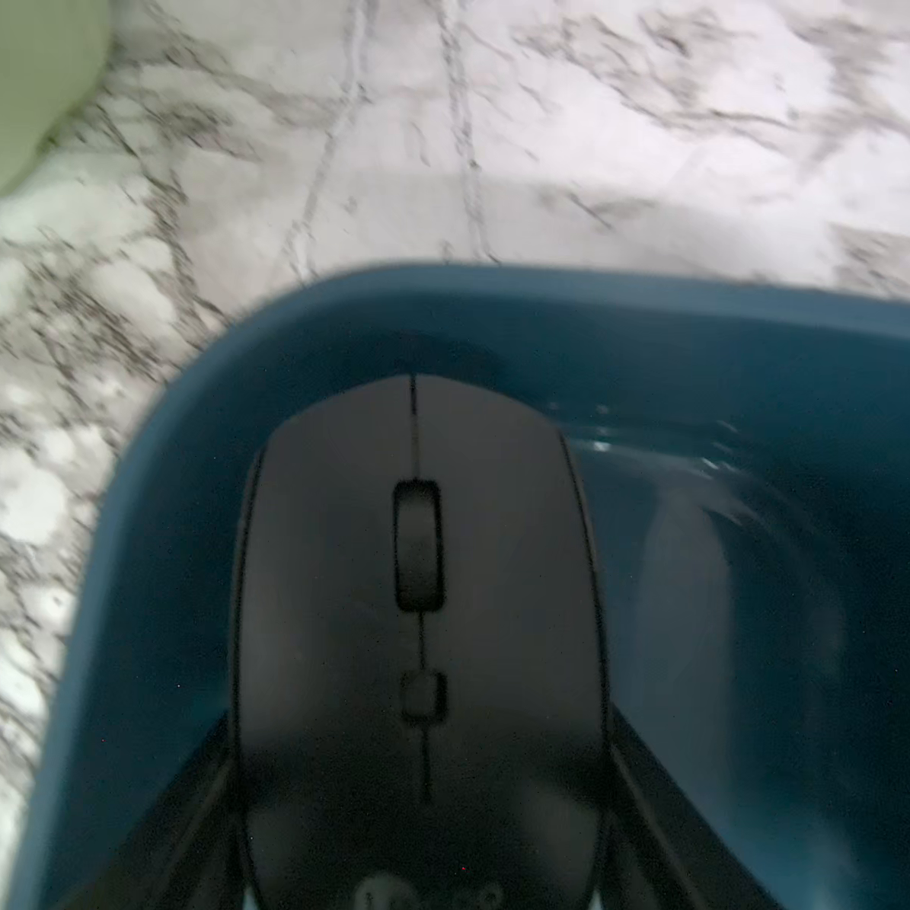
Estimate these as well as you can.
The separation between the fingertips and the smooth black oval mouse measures 1.3 inches.
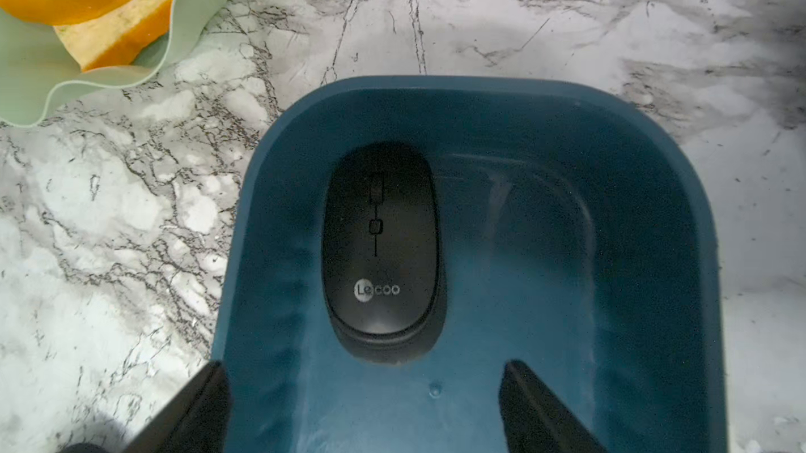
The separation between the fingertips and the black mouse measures 2.9 inches.
